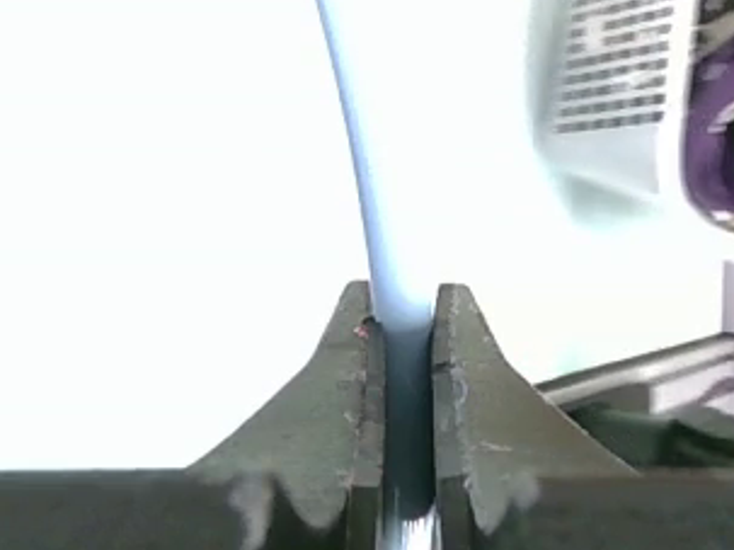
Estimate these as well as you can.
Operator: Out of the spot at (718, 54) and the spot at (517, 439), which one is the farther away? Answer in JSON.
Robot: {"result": "spot at (718, 54)"}
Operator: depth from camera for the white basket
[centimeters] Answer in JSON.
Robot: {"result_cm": 54.5}
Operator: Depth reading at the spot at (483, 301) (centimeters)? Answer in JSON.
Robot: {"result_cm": 55.3}
